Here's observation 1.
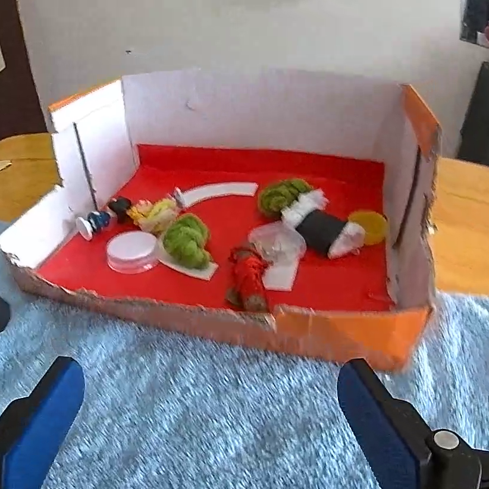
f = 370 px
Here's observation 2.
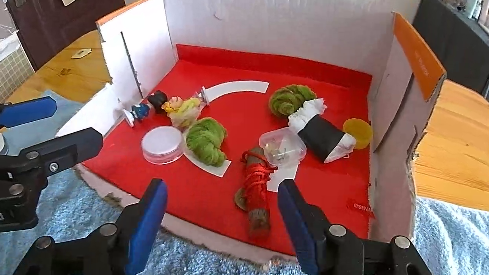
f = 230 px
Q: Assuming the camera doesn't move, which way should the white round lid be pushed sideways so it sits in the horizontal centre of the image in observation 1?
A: right
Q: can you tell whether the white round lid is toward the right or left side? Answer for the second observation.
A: left
